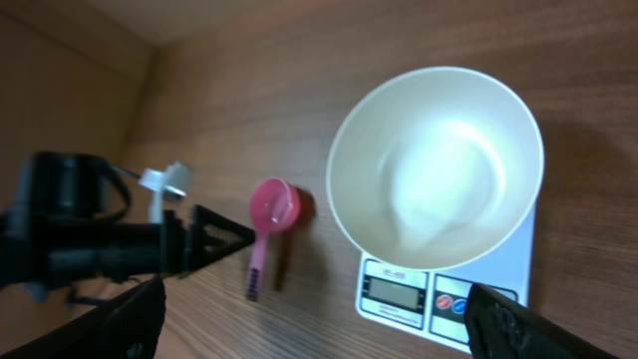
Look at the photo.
Can you tell me the distance from the gripper's fingers to the bowl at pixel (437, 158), in centimetres? Just the number.
25.7

Must the end effector translate rightward to align with the pink scoop? Reply YES or NO.
NO

I need to line up with the scale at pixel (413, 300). How far sideways, in centimetres?
right by 9.4

Up-down offset from the TCP line to the scale, per the wrist camera, in centimetres?
down by 16.6

